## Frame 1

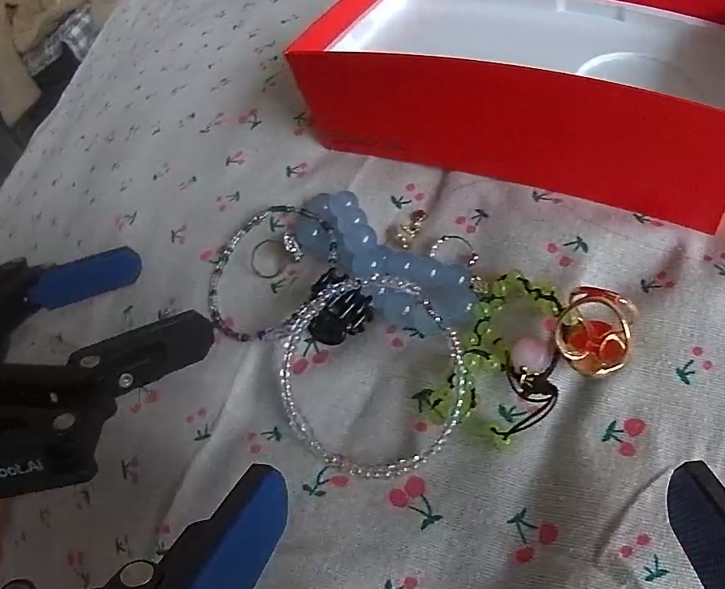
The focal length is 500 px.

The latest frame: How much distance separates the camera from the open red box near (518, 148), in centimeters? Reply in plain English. The depth of the open red box near (518, 148) is 17 centimetres.
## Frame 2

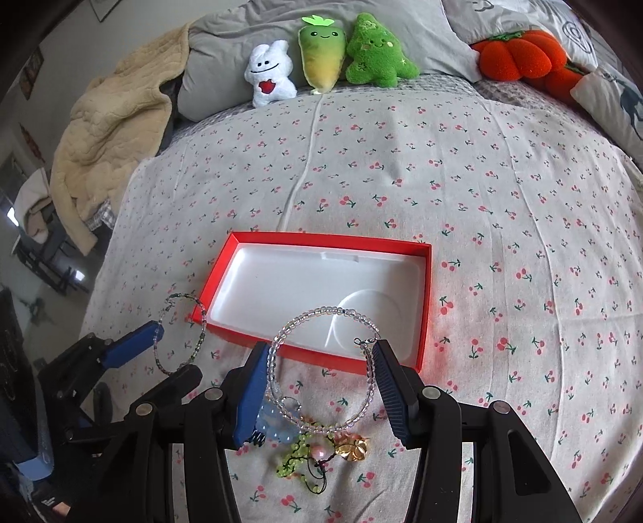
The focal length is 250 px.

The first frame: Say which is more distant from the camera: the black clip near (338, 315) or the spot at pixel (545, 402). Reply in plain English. Between the spot at pixel (545, 402) and the black clip near (338, 315), the one that lies farther from the camera is the black clip near (338, 315).
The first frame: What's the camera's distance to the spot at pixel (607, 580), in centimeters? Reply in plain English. From where the picture was taken, the spot at pixel (607, 580) is about 10 centimetres away.
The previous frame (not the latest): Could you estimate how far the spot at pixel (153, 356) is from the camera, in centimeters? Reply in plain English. Along the camera's viewing axis, the spot at pixel (153, 356) is 15 centimetres out.
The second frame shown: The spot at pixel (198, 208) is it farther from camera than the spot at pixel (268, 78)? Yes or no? No.
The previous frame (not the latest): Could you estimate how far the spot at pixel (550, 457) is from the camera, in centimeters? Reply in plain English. The image puts the spot at pixel (550, 457) at a depth of 13 centimetres.
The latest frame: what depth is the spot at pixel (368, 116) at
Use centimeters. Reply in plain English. The spot at pixel (368, 116) is at a depth of 30 centimetres.
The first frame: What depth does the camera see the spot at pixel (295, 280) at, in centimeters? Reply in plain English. Along the camera's viewing axis, the spot at pixel (295, 280) is 20 centimetres out.
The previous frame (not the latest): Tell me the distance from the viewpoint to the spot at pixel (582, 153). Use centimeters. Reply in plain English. In camera coordinates, the spot at pixel (582, 153) has a depth of 16 centimetres.
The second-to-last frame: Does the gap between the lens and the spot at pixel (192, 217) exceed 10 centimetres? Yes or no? Yes.
